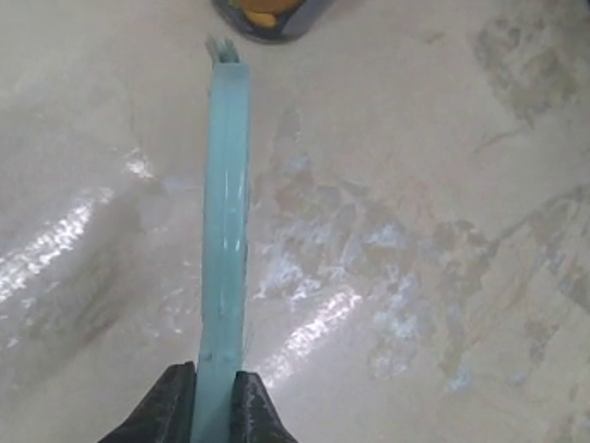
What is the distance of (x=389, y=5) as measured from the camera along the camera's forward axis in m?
0.45

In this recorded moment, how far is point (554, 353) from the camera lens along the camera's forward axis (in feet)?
1.50

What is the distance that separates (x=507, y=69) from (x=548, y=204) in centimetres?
9.9

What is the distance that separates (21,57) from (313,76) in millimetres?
170

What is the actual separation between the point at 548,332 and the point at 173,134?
0.28 m

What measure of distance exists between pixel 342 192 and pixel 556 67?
21.1 centimetres

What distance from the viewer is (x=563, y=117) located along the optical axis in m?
0.50

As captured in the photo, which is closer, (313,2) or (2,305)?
(2,305)

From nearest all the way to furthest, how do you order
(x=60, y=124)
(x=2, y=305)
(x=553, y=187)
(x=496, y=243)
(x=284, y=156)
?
1. (x=2, y=305)
2. (x=60, y=124)
3. (x=284, y=156)
4. (x=496, y=243)
5. (x=553, y=187)

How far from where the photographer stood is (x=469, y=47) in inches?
18.71

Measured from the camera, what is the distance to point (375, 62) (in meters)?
0.44

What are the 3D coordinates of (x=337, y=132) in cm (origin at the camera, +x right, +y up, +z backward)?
(2.6, 5.4, -41.7)

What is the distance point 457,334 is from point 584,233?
136 millimetres

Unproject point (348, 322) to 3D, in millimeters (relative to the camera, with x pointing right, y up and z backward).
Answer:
(31, -60, -396)

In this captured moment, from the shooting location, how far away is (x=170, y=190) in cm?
36.5

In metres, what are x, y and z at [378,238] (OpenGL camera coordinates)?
(0.051, -0.011, -0.415)

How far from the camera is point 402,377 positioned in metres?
0.40

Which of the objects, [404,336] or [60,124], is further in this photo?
[404,336]

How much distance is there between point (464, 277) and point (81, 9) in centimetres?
28.2

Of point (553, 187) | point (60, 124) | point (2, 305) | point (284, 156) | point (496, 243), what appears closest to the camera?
point (2, 305)

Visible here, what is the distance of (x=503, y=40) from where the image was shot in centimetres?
49.0

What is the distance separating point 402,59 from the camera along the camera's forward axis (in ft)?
1.47

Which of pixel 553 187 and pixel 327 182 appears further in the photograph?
pixel 553 187
